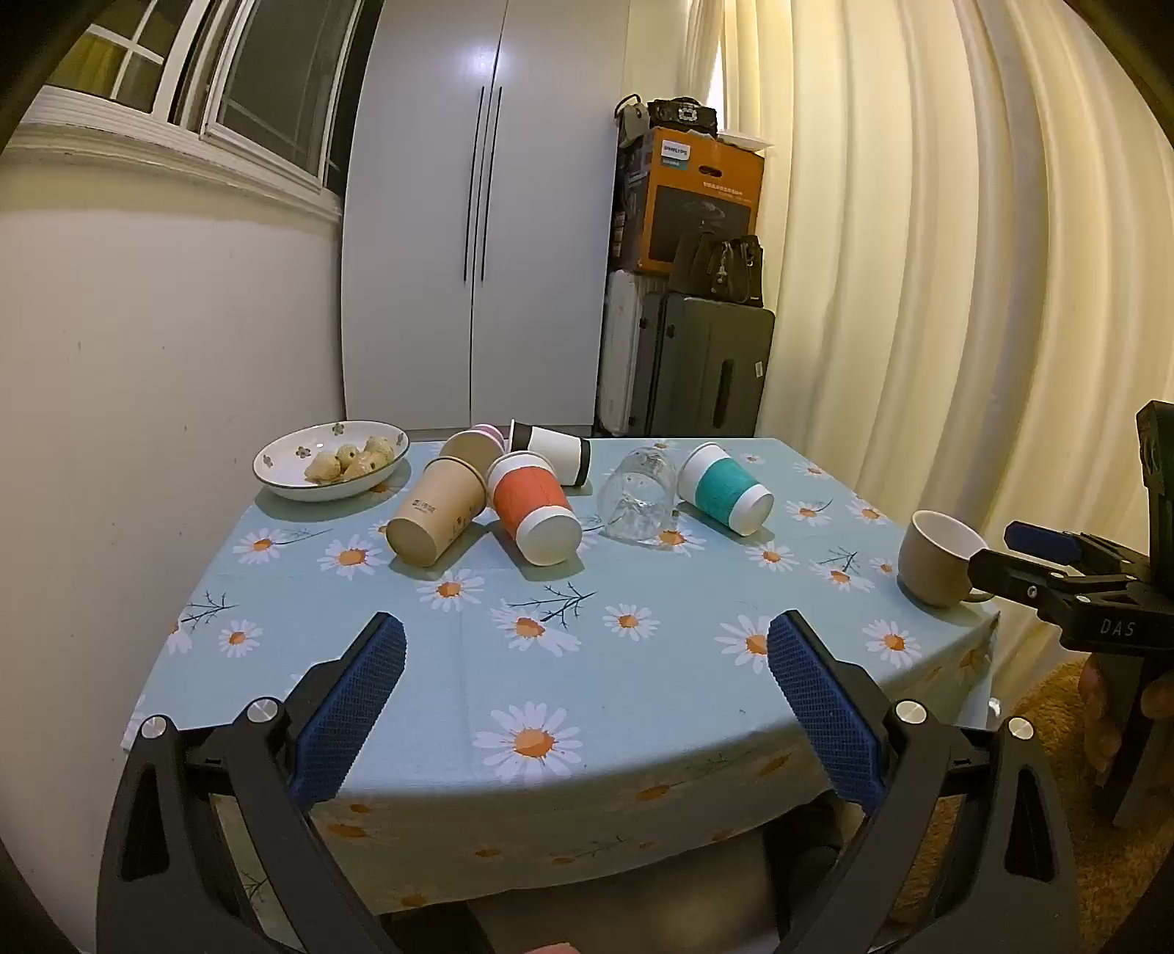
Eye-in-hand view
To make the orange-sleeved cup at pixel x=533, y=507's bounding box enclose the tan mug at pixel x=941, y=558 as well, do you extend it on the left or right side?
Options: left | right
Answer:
right
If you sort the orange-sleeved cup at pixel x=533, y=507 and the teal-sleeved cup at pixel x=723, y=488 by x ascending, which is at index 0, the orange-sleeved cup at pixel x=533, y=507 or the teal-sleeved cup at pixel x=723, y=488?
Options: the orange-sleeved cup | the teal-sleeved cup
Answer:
the orange-sleeved cup
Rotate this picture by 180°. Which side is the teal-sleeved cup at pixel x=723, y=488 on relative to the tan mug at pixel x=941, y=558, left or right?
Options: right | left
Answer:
right
